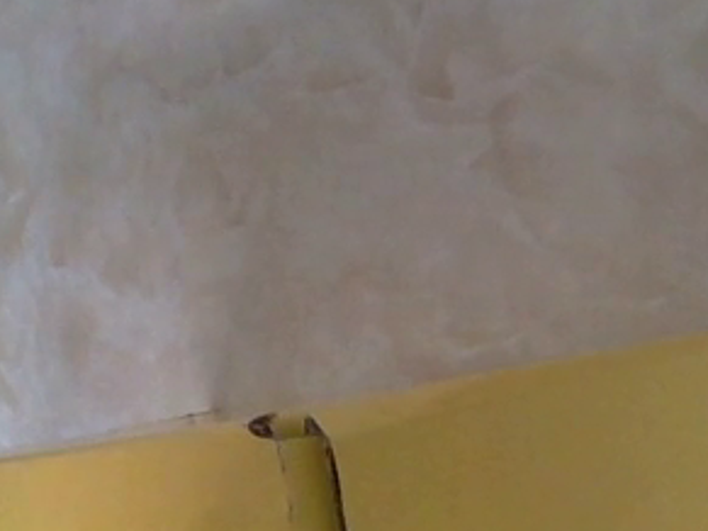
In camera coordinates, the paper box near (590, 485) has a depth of 11 cm.
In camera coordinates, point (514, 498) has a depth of 10 cm.
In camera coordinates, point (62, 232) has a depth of 37 cm.
